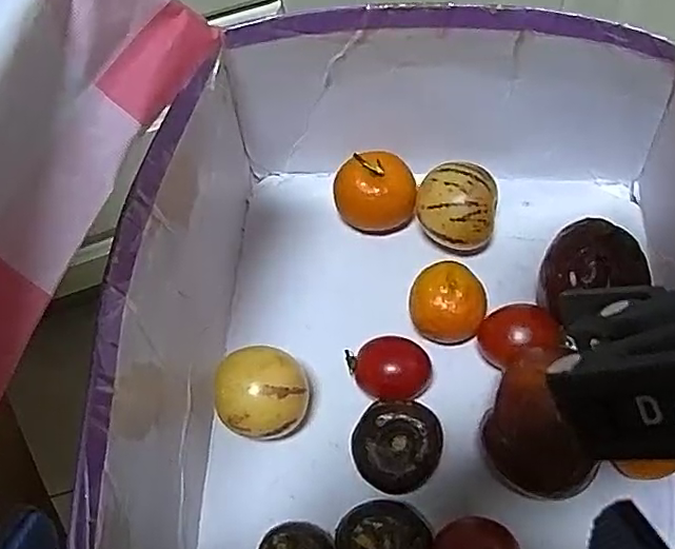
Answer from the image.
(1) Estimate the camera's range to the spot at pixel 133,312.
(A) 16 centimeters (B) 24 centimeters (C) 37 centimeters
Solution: (B) 24 centimeters
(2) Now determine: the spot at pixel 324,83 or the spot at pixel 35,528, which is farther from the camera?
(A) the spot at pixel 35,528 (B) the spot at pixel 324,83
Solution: (B) the spot at pixel 324,83
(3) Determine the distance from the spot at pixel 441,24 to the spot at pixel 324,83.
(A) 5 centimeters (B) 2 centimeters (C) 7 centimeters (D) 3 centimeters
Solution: (C) 7 centimeters
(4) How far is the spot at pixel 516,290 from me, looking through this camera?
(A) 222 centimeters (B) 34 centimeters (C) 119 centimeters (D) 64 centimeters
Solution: (B) 34 centimeters
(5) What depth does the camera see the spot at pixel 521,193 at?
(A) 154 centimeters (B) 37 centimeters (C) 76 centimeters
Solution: (B) 37 centimeters
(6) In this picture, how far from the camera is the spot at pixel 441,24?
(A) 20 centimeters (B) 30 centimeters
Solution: (B) 30 centimeters
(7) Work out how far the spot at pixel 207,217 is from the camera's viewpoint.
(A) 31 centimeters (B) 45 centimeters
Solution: (A) 31 centimeters
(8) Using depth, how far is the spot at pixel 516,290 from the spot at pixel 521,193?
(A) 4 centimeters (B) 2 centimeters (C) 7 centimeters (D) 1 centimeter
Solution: (C) 7 centimeters
